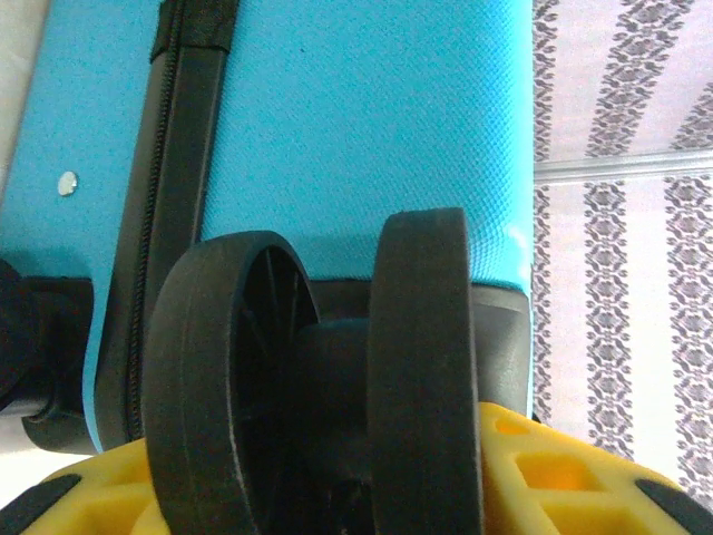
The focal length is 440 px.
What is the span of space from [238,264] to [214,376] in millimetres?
18

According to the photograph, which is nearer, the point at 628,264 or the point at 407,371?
the point at 407,371

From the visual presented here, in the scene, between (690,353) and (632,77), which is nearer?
(632,77)

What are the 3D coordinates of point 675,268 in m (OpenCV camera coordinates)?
(0.593, -0.006, 0.787)

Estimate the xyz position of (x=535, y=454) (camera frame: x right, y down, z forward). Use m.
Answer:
(0.030, 0.030, 0.070)

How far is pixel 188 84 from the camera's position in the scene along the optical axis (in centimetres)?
16.9

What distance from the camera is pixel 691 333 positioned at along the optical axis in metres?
0.759

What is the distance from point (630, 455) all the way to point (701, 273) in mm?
346

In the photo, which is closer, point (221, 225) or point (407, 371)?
point (407, 371)

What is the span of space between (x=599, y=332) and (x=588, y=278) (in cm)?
10.5

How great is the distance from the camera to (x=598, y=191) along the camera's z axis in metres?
0.861

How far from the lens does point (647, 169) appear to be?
829 millimetres

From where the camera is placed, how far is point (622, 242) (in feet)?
2.721

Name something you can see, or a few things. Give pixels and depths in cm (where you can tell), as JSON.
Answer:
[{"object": "black twin wheel", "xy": [313, 369], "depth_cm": 8.8}, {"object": "black zipper band", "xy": [168, 201]}]

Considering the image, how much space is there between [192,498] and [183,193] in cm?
12.7

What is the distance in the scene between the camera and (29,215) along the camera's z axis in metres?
0.186

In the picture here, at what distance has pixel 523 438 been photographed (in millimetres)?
76

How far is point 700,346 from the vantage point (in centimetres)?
75.1
